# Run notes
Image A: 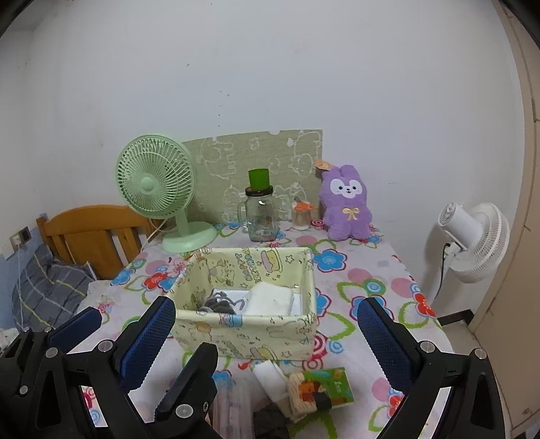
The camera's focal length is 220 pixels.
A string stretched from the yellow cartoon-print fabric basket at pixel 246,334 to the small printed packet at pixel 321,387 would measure 11 centimetres.
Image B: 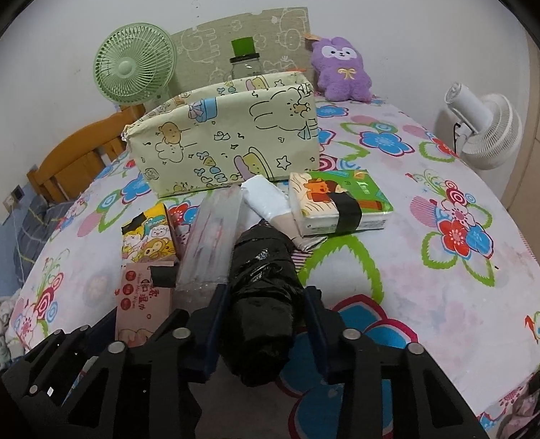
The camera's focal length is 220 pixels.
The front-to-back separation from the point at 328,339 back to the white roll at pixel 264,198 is 12 centimetres.
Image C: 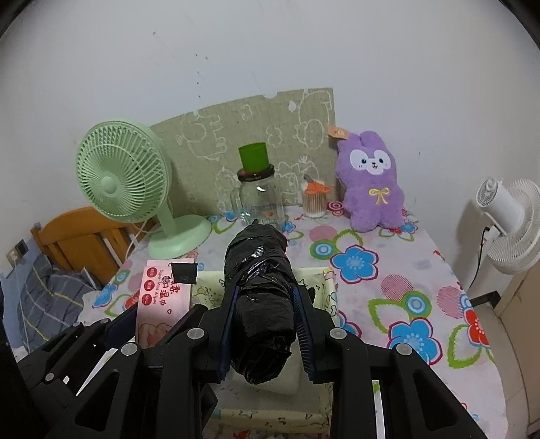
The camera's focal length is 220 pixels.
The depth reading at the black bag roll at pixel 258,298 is 10 centimetres.
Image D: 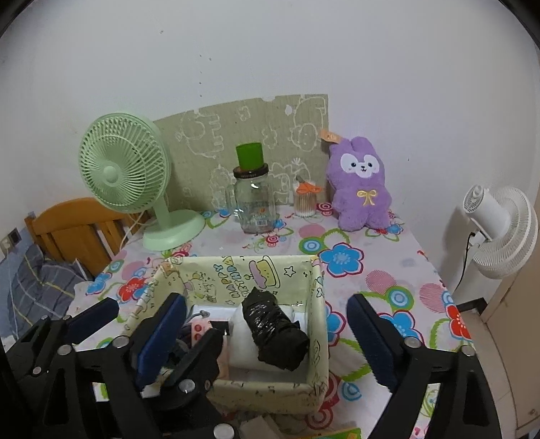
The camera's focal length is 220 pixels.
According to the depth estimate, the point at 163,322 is 8 centimetres from the camera.
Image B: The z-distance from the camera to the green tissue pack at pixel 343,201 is 15 centimetres.
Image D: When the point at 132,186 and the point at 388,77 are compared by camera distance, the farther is the point at 388,77.
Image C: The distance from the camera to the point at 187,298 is 13 centimetres.
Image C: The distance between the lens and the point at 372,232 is 41 centimetres.
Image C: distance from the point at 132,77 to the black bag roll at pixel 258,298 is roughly 63 centimetres
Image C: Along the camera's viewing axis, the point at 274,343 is 8 centimetres out.
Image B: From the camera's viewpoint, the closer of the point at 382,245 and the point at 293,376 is the point at 293,376.
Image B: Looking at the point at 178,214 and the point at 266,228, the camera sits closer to the point at 266,228.
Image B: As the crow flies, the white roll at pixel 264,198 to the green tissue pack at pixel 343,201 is 7 centimetres.
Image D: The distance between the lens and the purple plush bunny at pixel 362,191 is 43 centimetres.
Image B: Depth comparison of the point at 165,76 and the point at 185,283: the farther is the point at 165,76.
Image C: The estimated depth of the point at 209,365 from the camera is 6 centimetres.
